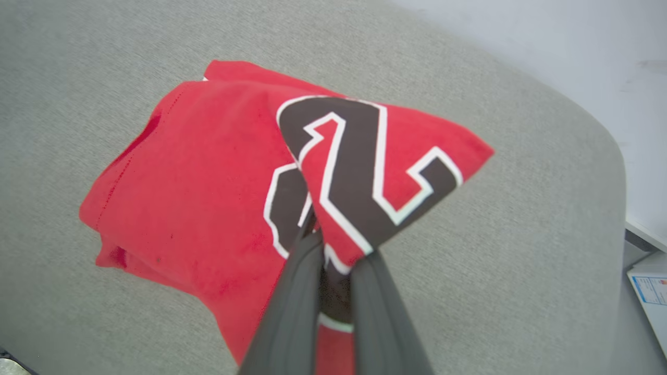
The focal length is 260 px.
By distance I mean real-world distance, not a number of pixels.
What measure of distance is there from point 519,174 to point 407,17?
229 millimetres

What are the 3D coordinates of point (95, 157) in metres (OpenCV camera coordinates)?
(-0.192, -0.021, 0.201)

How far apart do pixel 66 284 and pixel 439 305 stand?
28.9 centimetres

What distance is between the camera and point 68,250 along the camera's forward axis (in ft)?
0.608

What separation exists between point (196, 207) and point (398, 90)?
216mm

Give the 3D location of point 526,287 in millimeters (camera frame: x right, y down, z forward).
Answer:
(173, 93, 221)

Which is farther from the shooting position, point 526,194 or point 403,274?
point 526,194

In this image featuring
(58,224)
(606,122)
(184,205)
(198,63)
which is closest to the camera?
(184,205)

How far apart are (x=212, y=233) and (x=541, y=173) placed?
1.030 ft

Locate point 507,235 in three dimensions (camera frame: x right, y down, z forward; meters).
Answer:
(0.163, 0.048, 0.232)

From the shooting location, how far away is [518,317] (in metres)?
0.212

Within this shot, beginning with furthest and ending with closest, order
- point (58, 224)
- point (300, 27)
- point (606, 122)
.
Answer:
point (606, 122) > point (300, 27) > point (58, 224)

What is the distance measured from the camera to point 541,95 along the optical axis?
30.8 cm

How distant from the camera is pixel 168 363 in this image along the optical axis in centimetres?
17.7

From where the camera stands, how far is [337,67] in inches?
10.09

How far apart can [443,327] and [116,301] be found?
0.250 m

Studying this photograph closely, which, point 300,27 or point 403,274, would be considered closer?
point 403,274

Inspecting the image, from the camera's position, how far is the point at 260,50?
0.249 m

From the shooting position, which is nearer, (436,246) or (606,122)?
(436,246)

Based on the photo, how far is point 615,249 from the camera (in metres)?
0.250

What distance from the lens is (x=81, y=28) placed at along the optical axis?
0.233 meters

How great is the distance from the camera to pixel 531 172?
0.848 feet

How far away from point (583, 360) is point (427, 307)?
0.526 ft
